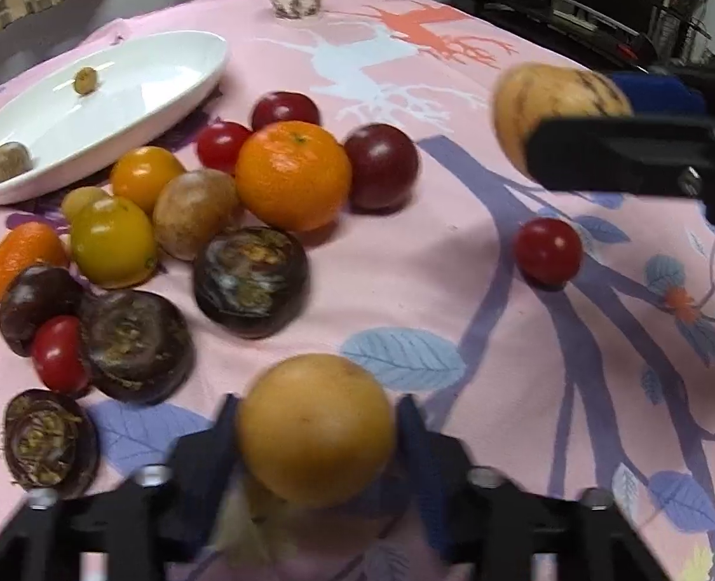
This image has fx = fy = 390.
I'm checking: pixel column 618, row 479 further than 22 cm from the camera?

no

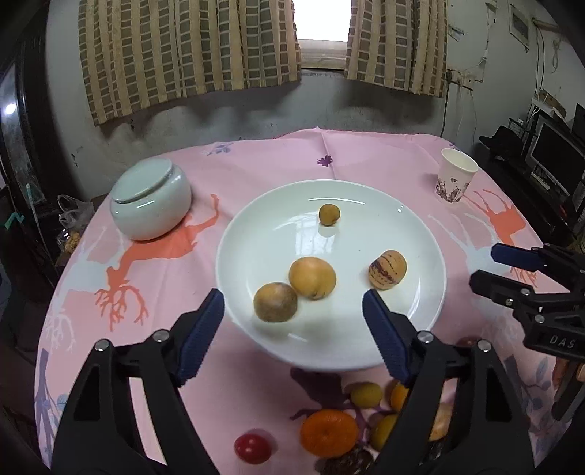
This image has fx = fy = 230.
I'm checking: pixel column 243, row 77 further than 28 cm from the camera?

yes

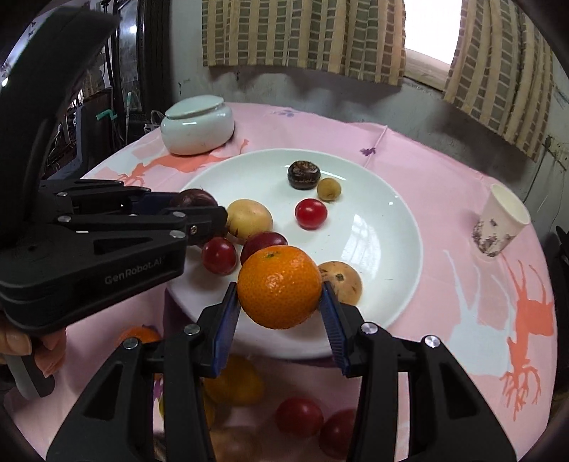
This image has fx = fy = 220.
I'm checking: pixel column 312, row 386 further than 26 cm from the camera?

no

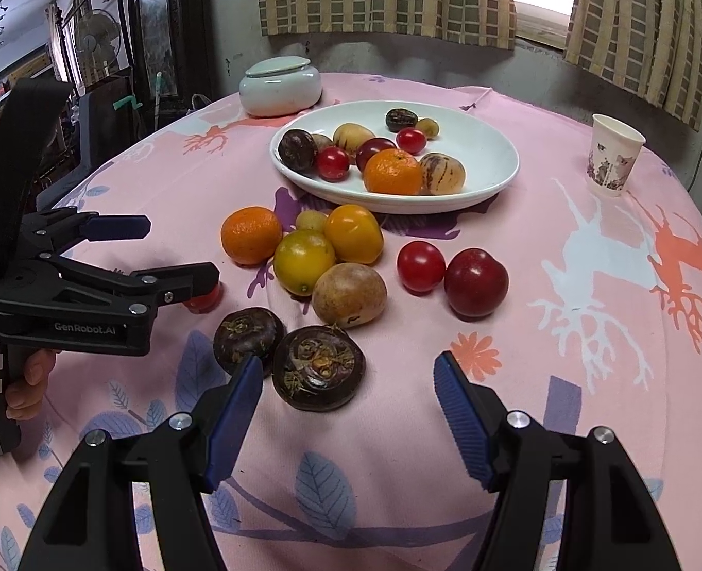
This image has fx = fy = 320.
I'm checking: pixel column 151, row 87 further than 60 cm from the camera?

yes

